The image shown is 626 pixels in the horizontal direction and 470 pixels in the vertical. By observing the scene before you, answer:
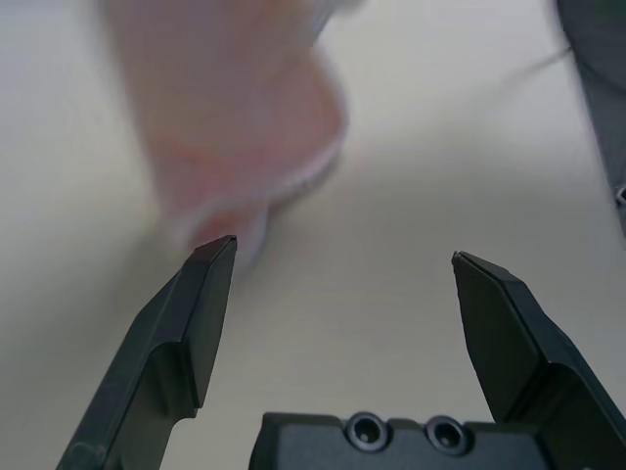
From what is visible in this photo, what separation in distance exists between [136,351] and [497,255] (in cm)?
21.8

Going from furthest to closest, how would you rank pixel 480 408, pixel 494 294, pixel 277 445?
pixel 480 408, pixel 494 294, pixel 277 445

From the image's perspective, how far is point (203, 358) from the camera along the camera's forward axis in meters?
0.093

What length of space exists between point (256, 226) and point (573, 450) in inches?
9.24

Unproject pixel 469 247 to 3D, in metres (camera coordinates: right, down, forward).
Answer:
(0.098, 0.006, 0.241)

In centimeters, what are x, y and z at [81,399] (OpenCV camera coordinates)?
(-13.9, 9.7, 23.0)

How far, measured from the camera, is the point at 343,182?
292 millimetres

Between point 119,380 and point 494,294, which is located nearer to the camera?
point 119,380

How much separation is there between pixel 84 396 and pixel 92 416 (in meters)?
0.206

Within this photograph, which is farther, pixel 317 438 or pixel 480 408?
pixel 480 408

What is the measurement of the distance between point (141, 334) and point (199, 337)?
0.014 metres

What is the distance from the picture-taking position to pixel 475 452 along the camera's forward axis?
0.188 ft

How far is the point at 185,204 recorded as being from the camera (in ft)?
1.027

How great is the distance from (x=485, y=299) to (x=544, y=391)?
0.028 metres

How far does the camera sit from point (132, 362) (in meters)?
0.072

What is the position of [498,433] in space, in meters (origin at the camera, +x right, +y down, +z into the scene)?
(0.029, 0.031, 0.060)

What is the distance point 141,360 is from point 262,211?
0.732 ft

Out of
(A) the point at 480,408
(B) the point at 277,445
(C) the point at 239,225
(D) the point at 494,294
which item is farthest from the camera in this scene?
(C) the point at 239,225

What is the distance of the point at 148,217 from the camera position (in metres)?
0.311

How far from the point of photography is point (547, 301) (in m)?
0.215

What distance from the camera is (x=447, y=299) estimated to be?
22.1cm

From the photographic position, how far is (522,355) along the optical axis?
8.4 centimetres

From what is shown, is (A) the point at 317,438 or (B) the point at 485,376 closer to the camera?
(A) the point at 317,438
